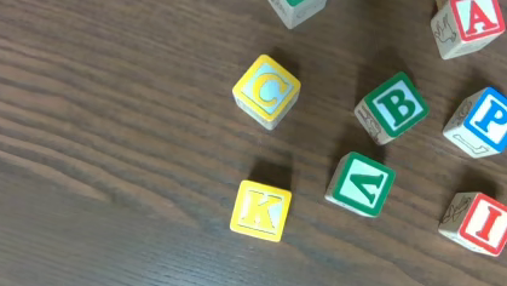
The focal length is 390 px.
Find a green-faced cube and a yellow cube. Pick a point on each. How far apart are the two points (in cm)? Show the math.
Green-faced cube: pixel (362, 181), depth ≈ 23.0 cm
Yellow cube: pixel (263, 202), depth ≈ 22.6 cm
Difference in the image plane ≈ 5.9 cm
Depth difference = 23.0 − 22.6 = 0.4 cm
Distance = √(difference in the image plane² + depth difference²) = √(5.9² + 0.4²) = 5.9 cm
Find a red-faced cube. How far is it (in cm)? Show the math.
Pixel: (478, 221)
Edges: (466, 247), (491, 197)
Apparent size = √((491 − 466)² + (247 − 197)²) = 56 px
Physical size ≈ 3.4 cm
Depth = focal length × physical size ÷ apparent size = 390 × 3.4 ÷ 56 = 23.7 cm
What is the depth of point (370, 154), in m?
0.261
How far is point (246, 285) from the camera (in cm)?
25.5
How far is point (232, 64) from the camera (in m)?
0.256
